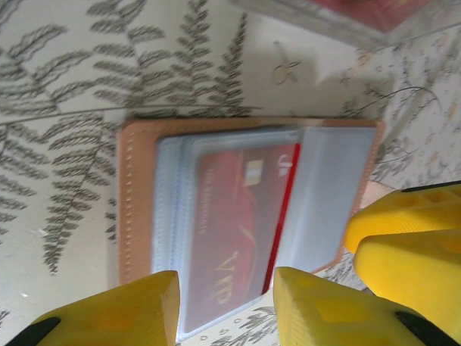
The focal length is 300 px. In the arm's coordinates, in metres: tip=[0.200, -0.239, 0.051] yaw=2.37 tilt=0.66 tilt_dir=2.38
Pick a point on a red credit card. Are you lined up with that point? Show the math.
Red credit card: pixel (238, 220)
Going straight down, the gripper lands at: (184, 242)
Error right in the image ≈ 0.025 m
Error up in the image ≈ 0.000 m
Image right, in the arm's axes = (cos(yaw), sin(yaw)) = (cos(2.37), sin(2.37)) = (-0.717, 0.697)
Image up, in the arm's axes = (-sin(yaw), cos(yaw)) = (-0.697, -0.717)
Move = error right × image right + error up × image up = 0.025 × (-0.717, 0.697) + 0.000 × (-0.697, -0.717) = (-0.018, 0.017) m
Goal = tip + move = (0.200, -0.239) + (-0.018, 0.017) = (0.182, -0.222) m
Length of the move = √((-0.018)² + 0.017²) = 0.025 m
Lined up (within 0.02 m)? 0.025 ≥ 0.02, so no
